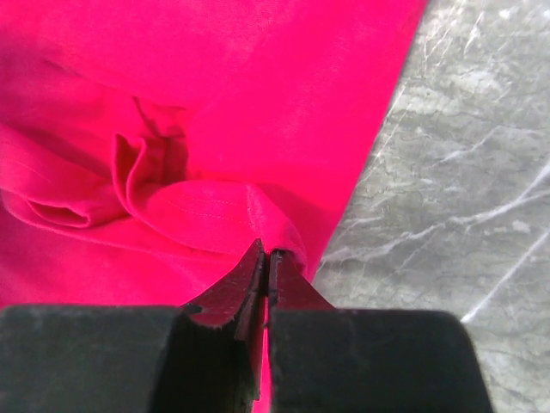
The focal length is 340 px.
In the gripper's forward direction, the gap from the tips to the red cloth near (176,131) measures 6.0 centimeters.
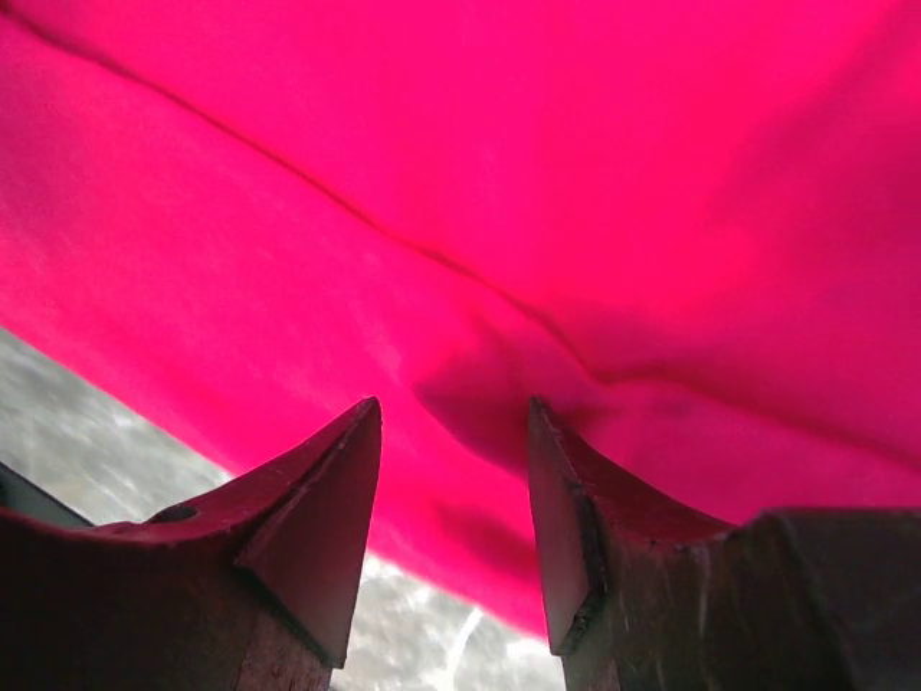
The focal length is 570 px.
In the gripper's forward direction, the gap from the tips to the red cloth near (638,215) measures 1.3 centimeters.
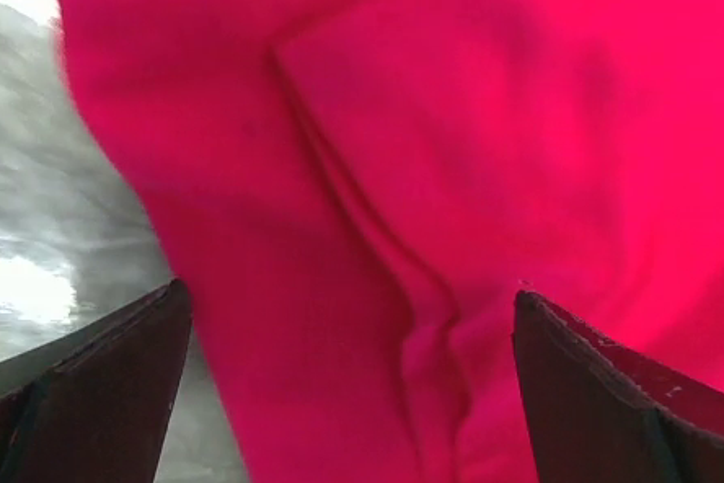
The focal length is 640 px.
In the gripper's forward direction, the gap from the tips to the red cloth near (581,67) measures 6.2 centimeters.
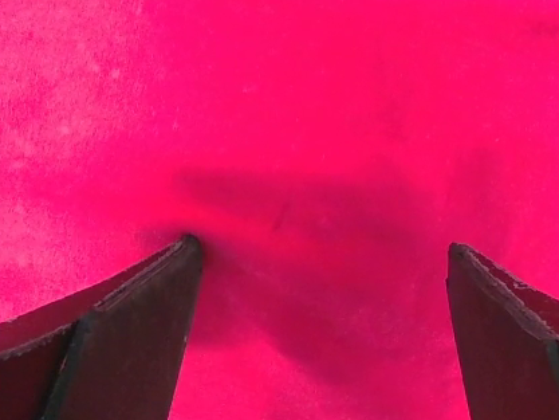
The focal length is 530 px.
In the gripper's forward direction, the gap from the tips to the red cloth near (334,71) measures 3.6 centimeters.
